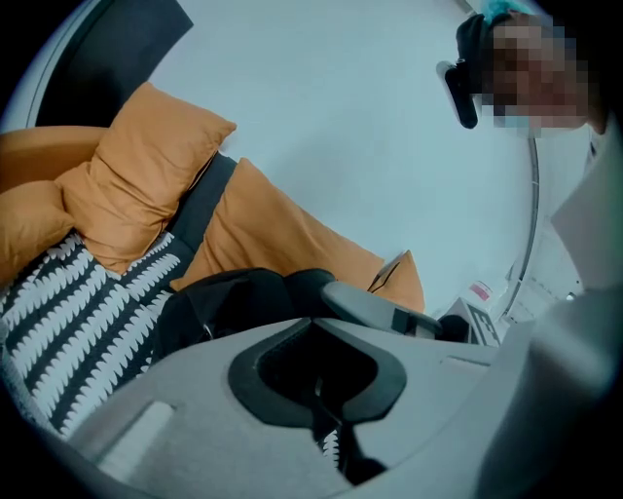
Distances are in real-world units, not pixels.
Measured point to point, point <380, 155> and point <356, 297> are 54.4 centimeters apart.
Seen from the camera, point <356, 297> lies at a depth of 11.2 centimeters.
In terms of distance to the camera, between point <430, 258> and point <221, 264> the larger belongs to point <430, 258>.
